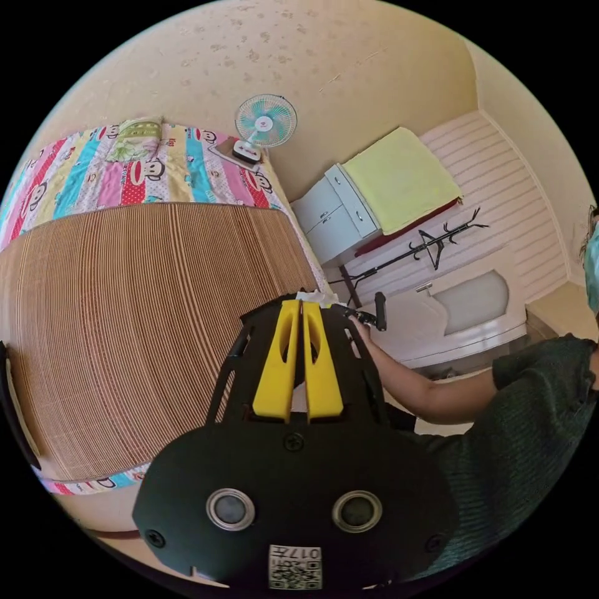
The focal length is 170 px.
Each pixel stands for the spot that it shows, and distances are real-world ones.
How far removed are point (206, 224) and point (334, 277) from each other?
1.958 meters

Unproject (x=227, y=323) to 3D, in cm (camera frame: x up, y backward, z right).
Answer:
(-6.9, -59.1, -27.3)

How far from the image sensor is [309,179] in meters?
1.801

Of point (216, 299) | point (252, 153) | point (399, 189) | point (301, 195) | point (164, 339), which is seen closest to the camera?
point (164, 339)

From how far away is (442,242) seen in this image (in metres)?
1.618

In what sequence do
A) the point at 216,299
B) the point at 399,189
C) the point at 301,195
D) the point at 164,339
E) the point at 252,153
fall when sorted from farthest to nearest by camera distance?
the point at 301,195
the point at 399,189
the point at 252,153
the point at 216,299
the point at 164,339

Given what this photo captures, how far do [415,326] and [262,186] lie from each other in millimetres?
2448

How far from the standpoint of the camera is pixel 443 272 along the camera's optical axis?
1.730 metres

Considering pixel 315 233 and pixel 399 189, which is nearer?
pixel 399 189

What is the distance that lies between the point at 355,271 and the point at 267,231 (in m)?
1.754

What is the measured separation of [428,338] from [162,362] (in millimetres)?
2776

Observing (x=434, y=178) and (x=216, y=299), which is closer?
(x=216, y=299)

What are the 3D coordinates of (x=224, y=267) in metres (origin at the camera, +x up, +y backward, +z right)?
(0.147, -0.654, -0.319)

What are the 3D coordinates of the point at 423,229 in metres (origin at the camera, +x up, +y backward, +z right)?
(0.883, -1.671, 1.436)

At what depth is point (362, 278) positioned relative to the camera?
2.346 metres

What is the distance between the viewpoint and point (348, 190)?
1.697m

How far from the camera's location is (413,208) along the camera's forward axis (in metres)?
1.484

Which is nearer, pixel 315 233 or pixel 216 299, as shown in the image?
pixel 216 299

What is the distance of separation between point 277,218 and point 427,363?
8.827 ft

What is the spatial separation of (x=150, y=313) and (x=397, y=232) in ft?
7.316

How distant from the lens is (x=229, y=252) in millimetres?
692

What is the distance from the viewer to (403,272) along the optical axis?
2012 millimetres

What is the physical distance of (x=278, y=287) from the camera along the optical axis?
814 millimetres
